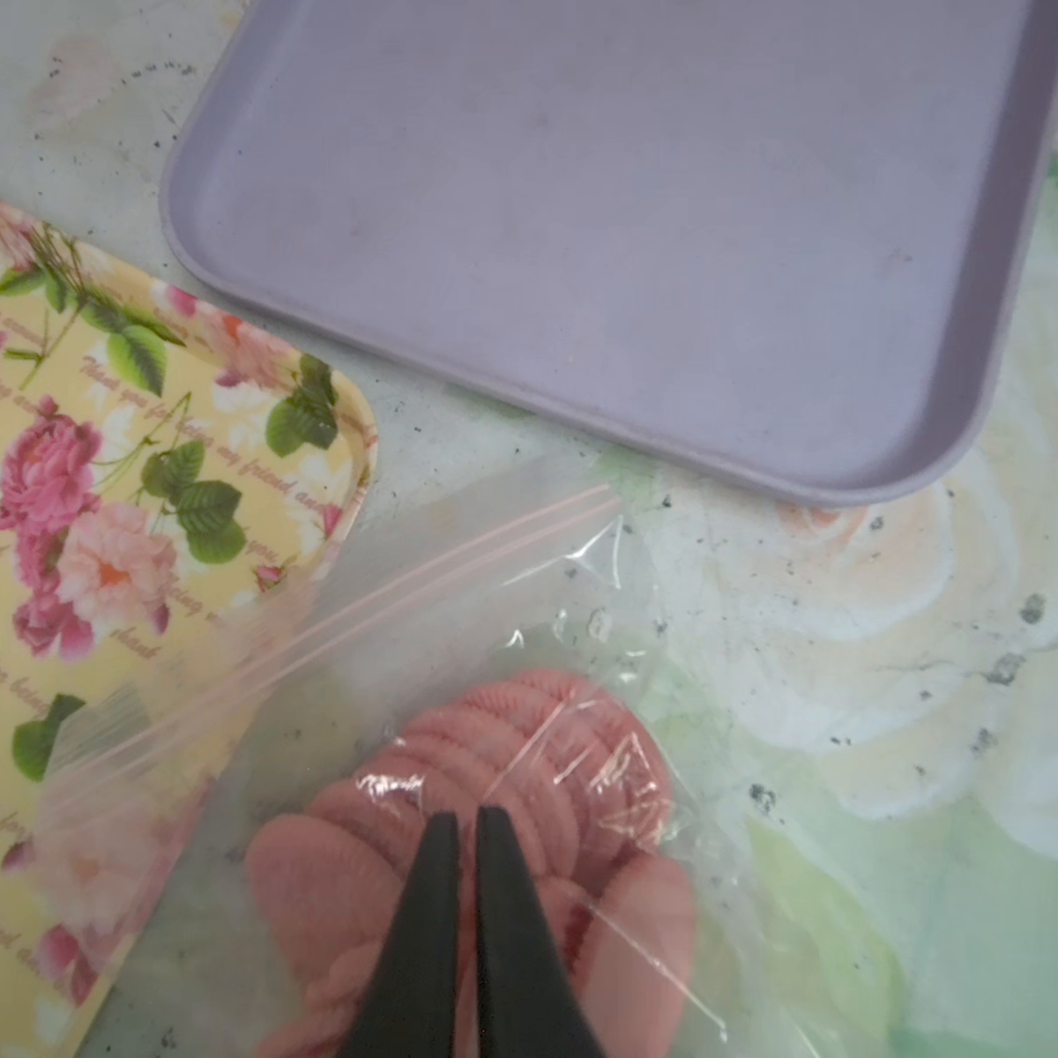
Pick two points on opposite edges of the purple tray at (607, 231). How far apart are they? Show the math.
Actual size ≈ 22.2 cm
Opposite edges: (176, 253), (1020, 253)
Size in the image = 1020 - 176 = 844 px
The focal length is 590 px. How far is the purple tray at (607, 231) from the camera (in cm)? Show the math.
Depth = focal length × actual size / size in the image = 590 × 22.2 / 844 = 15.5 cm
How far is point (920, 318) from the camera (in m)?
0.151
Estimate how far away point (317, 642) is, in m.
0.152
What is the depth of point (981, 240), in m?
0.151
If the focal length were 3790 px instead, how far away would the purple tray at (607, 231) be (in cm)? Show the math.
Depth = focal length × actual size / size in the image = 3790 × 22.2 / 844 = 99.7 cm
